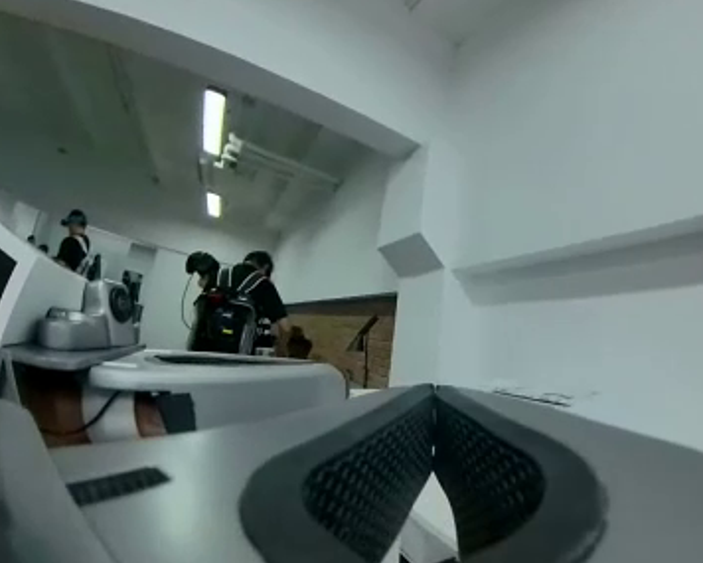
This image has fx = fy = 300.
> Distance of the point at [295, 218] from the lens?
A: 11.92 m
B: 5.50 m
B
> quick q: the point at [382, 427] under 0.16 m from the cam?
A: No
B: Yes
B
> Estimate the extra distance from the camera to the point at [293, 305] compared with the point at [494, 107].
A: 3.10 m
B: 5.18 m
A
> Determine the additional camera distance of the point at [216, 93] over the point at [694, 74].
A: 6.03 m
B: 2.96 m
C: 2.08 m
D: 4.23 m
C
> How far is the point at [528, 210] from me, looking through this camera?
A: 0.45 m
B: 0.95 m
C: 0.21 m
D: 0.10 m
B
